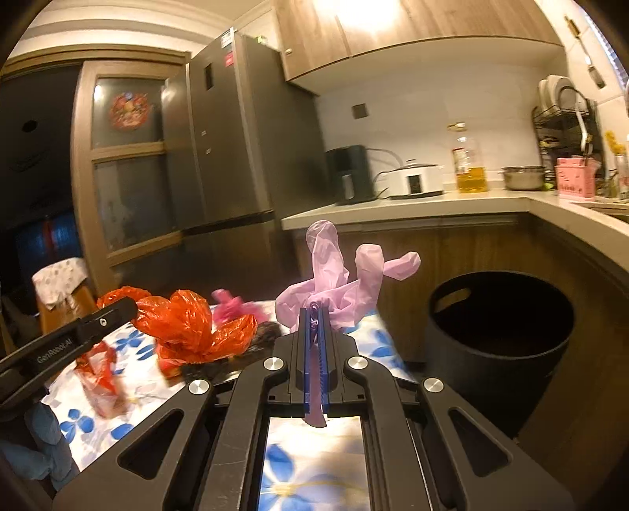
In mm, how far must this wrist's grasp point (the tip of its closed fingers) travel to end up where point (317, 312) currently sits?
12

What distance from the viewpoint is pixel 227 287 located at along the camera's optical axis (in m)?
1.212

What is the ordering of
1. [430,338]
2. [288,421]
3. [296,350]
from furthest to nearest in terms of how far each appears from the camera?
[430,338]
[288,421]
[296,350]

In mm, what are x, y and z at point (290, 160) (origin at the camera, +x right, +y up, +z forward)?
(-113, 472, 1118)

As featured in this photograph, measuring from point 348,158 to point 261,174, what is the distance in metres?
0.486

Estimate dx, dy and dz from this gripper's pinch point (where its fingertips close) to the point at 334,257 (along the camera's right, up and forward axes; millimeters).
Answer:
(12, 36, 29)

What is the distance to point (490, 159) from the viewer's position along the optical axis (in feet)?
3.227

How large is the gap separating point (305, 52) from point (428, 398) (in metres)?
1.416

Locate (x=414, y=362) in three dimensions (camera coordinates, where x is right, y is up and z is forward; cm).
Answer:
(46.6, -48.2, 98.0)

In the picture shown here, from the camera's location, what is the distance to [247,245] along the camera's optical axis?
1.040 meters

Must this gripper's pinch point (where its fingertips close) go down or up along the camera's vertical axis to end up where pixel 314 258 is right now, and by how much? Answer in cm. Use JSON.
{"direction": "up", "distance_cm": 3.6}

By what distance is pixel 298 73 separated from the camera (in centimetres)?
99.8

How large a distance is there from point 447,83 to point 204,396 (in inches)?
61.46

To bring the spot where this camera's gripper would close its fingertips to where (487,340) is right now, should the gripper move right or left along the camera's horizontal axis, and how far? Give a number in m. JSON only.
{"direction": "right", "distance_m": 0.310}

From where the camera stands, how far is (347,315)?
12.7cm

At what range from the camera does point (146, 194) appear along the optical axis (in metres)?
1.194

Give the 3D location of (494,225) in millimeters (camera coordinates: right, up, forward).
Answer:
(614, 109, 655)

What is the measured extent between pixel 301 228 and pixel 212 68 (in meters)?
0.914

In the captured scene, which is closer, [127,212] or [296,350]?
[296,350]

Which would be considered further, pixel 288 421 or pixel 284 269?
pixel 284 269

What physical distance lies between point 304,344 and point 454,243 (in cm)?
82.4

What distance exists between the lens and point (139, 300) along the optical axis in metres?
0.162

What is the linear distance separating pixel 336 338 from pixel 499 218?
0.837 m

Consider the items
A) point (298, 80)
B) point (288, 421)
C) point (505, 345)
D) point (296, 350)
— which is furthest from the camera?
point (298, 80)

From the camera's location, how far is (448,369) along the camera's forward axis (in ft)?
0.720

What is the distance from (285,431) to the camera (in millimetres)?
217

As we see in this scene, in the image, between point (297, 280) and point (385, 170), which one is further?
point (385, 170)
